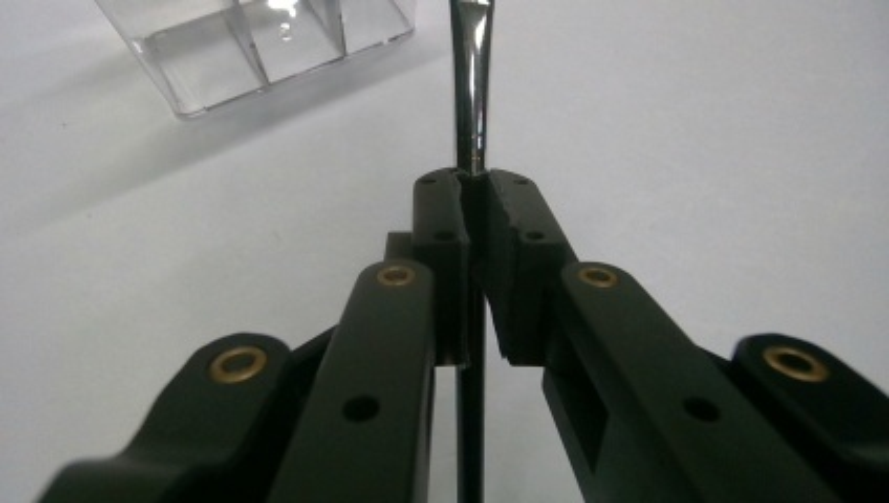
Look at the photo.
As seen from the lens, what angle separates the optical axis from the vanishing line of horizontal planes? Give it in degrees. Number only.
67
